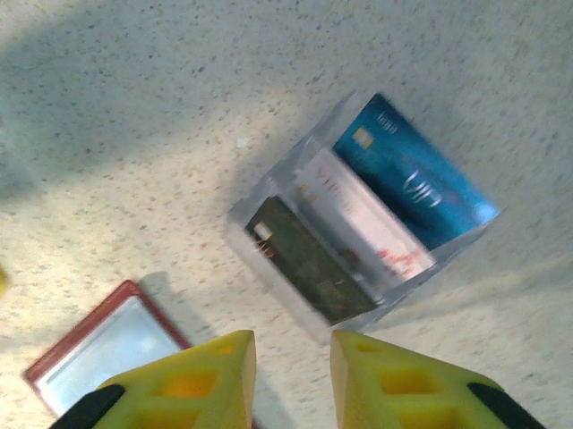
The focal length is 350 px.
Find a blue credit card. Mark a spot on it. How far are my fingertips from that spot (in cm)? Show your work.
Where the fingertips would meet: at (293, 348), depth: about 9.3 cm
Blue credit card: at (410, 176), depth: about 19.0 cm
Forward = object depth - fingertip depth = 19.0 - 9.3 = 9.7 cm
Right of the fingertips: about 6.5 cm
Down from the fingertips: about -5.7 cm
Total distance = sqrt(forward^2 + right^2 + down^2) = sqrt(9.7^2 + 6.5^2 + (-5.7)^2) = 13.0 cm
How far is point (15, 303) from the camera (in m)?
0.26
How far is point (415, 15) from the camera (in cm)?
25.2
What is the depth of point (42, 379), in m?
0.24
